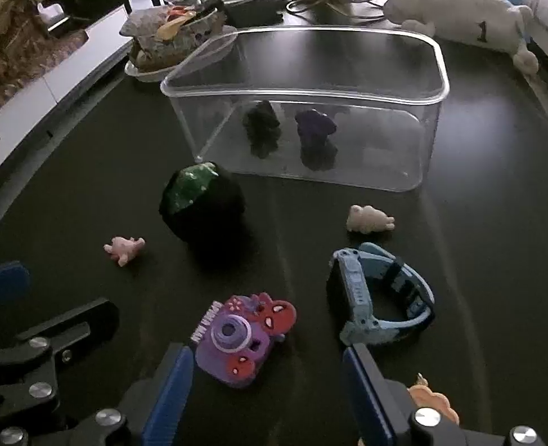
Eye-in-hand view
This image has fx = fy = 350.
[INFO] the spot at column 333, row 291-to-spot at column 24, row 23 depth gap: 895 millimetres
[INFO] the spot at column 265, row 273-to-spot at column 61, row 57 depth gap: 925 millimetres
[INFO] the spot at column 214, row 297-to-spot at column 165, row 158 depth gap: 120 millimetres
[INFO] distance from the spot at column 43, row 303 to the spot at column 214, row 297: 175 millimetres
